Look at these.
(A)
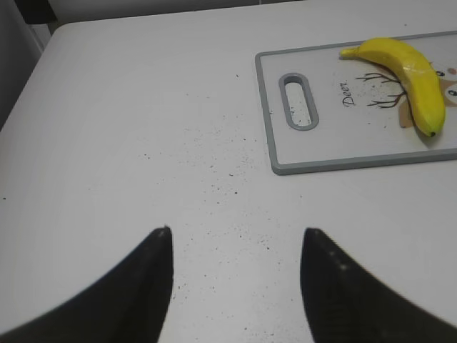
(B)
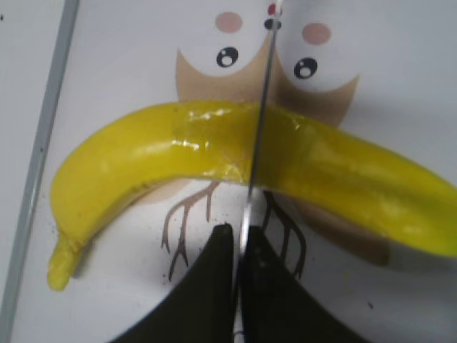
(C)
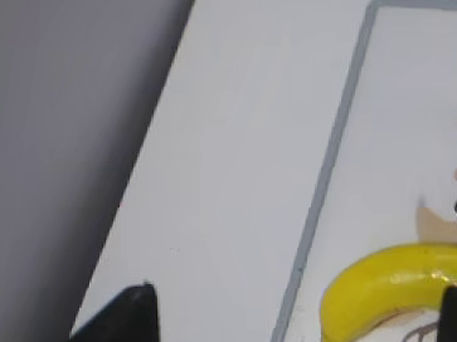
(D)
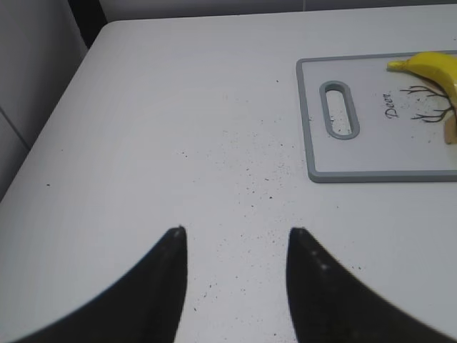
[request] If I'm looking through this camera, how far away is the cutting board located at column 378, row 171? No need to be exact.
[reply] It's 392 mm away.
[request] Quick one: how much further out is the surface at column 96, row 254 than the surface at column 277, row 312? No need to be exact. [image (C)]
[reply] Estimated 116 mm.
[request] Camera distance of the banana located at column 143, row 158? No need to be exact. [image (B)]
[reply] Around 150 mm.
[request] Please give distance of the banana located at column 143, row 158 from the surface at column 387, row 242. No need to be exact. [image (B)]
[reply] Somewhere around 117 mm.
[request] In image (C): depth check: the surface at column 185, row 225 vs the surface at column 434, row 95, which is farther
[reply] The surface at column 185, row 225 is the farther one.
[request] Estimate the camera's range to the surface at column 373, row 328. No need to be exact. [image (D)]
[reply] It's 65 mm away.
